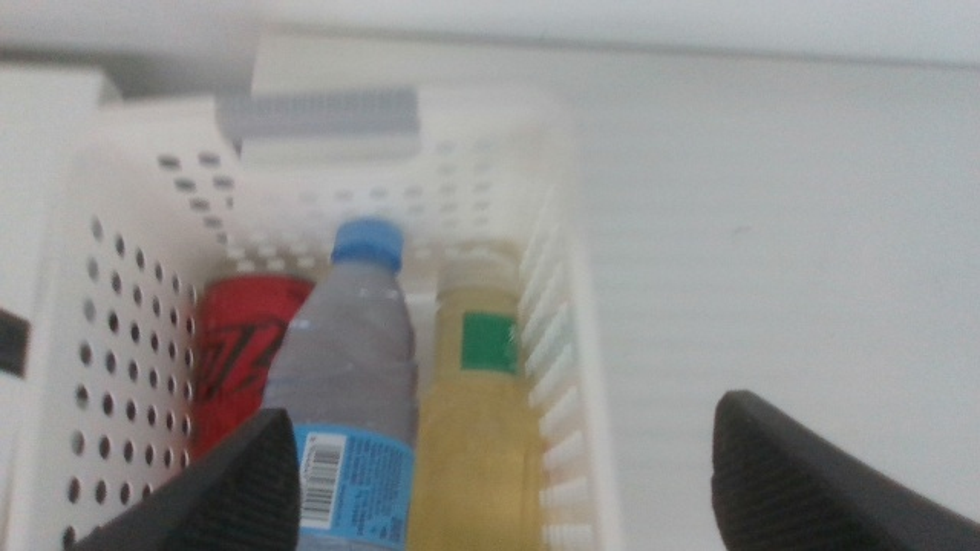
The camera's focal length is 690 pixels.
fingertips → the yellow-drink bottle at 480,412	17.7 cm.
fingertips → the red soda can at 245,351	23.9 cm.
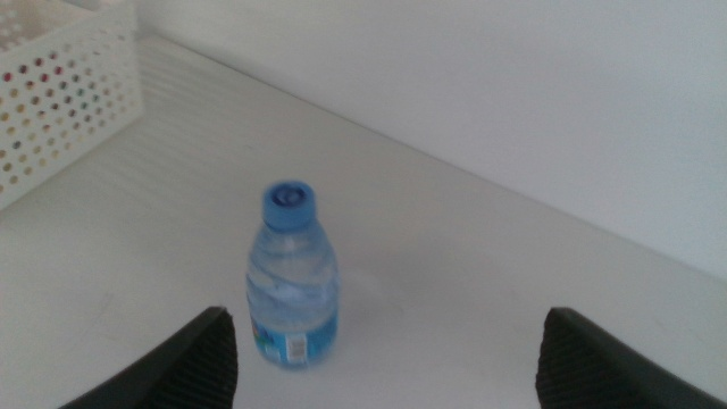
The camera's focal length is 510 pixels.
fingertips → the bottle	20.8 cm.
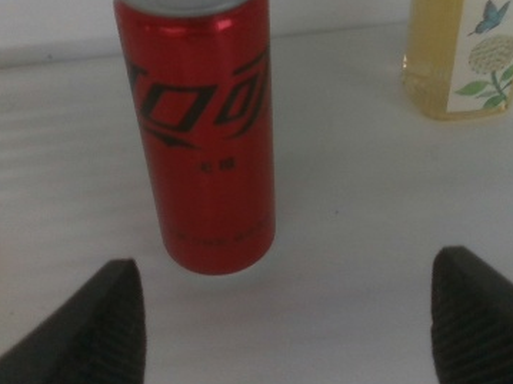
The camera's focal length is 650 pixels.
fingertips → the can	12.3 cm.
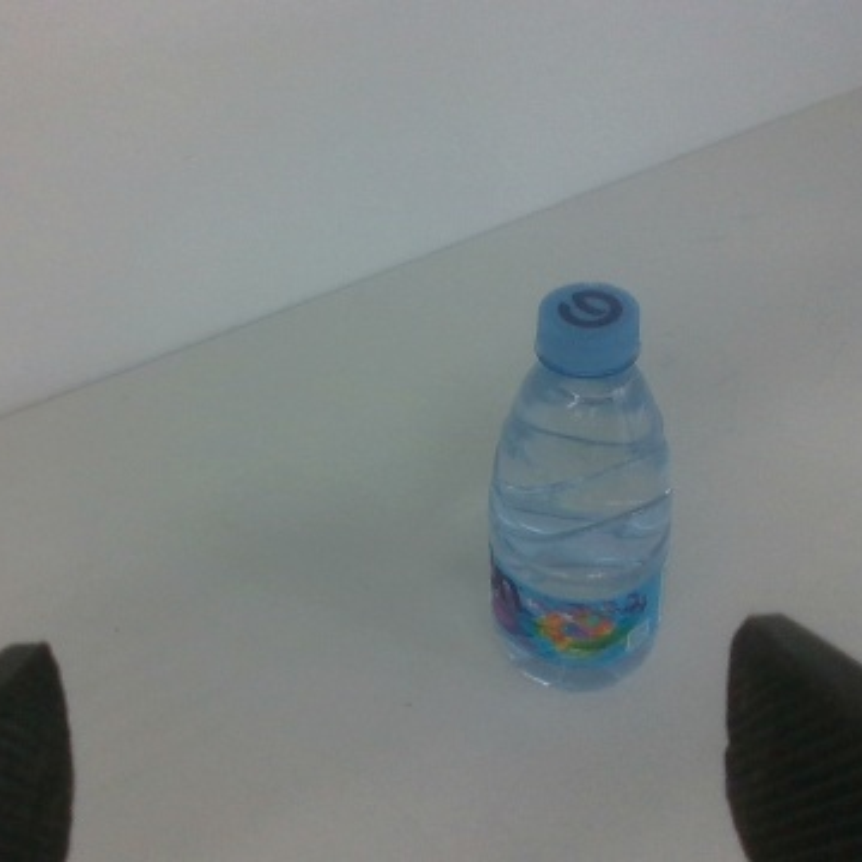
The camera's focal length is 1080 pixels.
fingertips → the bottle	23.1 cm.
